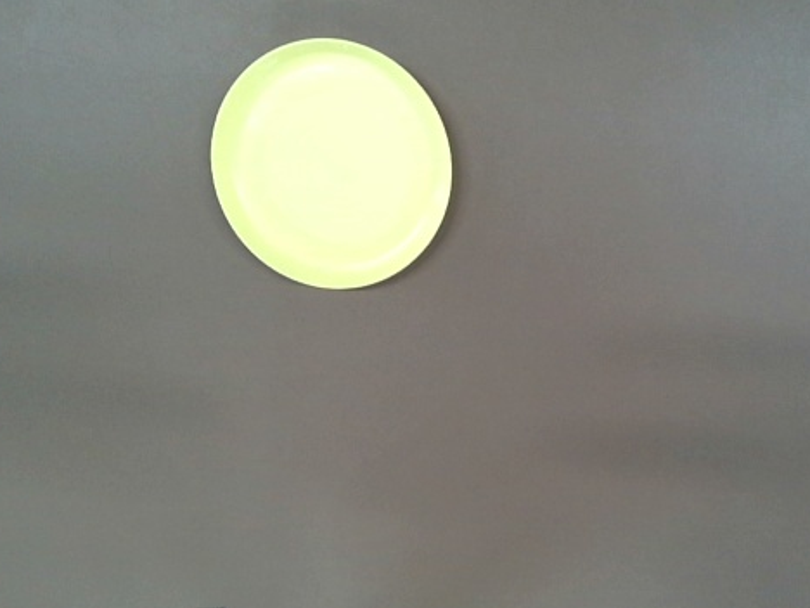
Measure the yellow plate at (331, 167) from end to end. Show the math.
Real span ≈ 18.7 cm
Edge pixels: (331, 38), (331, 288)
Span in pixels = 288 − 38 = 250 px
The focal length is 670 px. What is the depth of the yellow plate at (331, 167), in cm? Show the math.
Depth = focal length × real span / span in pixels = 670 × 18.7 / 250 = 50.1 cm
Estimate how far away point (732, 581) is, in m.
0.675
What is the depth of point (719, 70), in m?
0.514
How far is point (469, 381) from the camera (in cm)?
59.6
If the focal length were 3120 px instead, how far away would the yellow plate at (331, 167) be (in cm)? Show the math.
Depth = focal length × real span / span in pixels = 3120 × 18.7 / 250 = 233.4 cm
